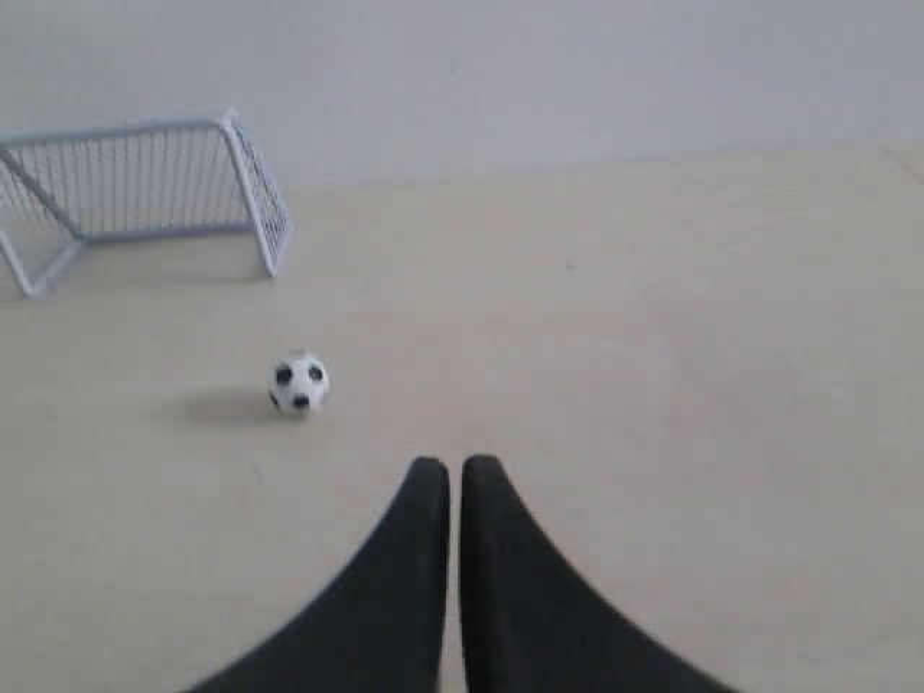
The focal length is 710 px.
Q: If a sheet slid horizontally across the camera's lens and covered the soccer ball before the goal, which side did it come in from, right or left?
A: right
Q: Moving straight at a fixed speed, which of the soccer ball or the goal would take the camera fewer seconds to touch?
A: the soccer ball
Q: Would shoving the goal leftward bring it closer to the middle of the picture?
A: no
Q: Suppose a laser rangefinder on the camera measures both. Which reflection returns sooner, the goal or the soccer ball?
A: the soccer ball
